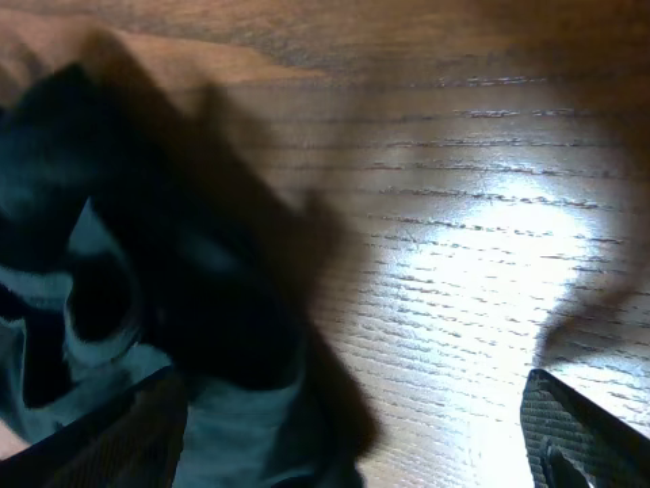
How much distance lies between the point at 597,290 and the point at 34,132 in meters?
0.14

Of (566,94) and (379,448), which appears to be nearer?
(566,94)

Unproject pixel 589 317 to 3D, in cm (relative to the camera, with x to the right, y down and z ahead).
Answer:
(5.4, 1.5, 8.5)

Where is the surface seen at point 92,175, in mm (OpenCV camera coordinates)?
(-60, -18, 118)

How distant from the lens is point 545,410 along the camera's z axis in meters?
0.08

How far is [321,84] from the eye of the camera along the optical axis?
9.2 cm

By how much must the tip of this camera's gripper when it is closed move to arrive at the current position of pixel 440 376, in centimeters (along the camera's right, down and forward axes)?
(2.4, 0.0, 1.9)

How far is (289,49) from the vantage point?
0.09 meters

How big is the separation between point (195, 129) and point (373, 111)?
0.171 feet

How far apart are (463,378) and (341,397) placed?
0.147 feet

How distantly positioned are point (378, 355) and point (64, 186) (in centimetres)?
9.6

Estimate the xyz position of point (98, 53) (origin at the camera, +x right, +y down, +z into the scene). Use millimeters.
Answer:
(-62, -52, 123)

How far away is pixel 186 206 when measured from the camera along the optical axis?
0.12 m

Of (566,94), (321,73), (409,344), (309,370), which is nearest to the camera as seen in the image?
(566,94)

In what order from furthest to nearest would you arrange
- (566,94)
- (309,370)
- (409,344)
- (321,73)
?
1. (309,370)
2. (409,344)
3. (321,73)
4. (566,94)

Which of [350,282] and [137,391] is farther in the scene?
[350,282]

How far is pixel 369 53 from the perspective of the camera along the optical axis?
8.4 centimetres

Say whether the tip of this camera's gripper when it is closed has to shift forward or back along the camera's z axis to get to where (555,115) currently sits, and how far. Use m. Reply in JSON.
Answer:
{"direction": "back", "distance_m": 0.023}

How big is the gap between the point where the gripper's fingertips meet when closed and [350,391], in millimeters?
43

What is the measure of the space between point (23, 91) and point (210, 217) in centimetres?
8.5

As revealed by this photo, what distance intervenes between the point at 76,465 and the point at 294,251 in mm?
69

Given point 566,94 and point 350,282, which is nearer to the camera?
point 566,94

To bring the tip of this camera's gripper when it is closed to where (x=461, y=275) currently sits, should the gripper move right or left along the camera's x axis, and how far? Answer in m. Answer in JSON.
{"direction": "right", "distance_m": 0.024}

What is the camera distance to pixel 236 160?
115mm

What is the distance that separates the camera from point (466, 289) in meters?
0.10

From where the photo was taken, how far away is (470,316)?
0.328 feet

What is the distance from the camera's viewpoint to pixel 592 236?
7.8cm
